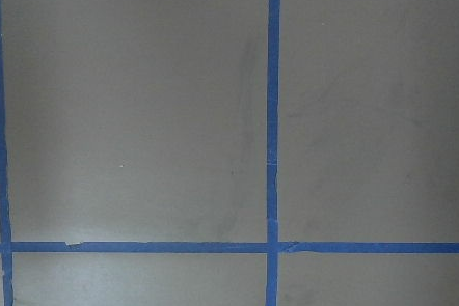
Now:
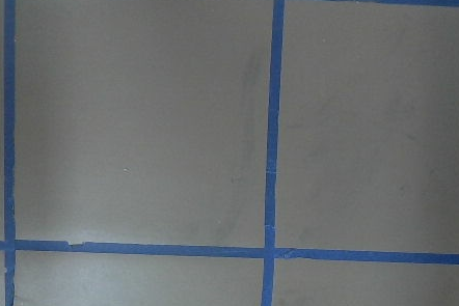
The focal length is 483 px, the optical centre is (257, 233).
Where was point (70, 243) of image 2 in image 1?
[67, 243]
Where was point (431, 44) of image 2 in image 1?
[435, 24]
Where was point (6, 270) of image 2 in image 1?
[4, 272]
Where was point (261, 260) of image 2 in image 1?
[264, 255]
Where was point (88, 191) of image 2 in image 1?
[84, 189]
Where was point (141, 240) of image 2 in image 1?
[140, 238]
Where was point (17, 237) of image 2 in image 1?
[13, 238]
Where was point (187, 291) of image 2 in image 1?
[189, 289]
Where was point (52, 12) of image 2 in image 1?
[39, 5]
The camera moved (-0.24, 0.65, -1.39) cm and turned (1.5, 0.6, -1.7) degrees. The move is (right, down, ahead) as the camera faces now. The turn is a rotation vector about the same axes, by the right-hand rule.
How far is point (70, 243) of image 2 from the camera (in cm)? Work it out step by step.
In image 1: (67, 243)
Lens distortion: small
Without the rotation = (67, 243) rotated by (-1.5, -0.6, 1.7) degrees = (61, 250)
Disparity in x = 61 - 70 = -9 px, too small to triangulate
Depth by eye ~ 46.1 cm
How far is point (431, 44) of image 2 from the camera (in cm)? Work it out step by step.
In image 1: (435, 24)
Lens distortion: small
Without the rotation = (435, 24) rotated by (-1.5, -0.6, 1.7) degrees = (433, 45)
Disparity in x = 433 - 431 = 2 px, too small to triangulate
Depth by eye ~ 44.9 cm
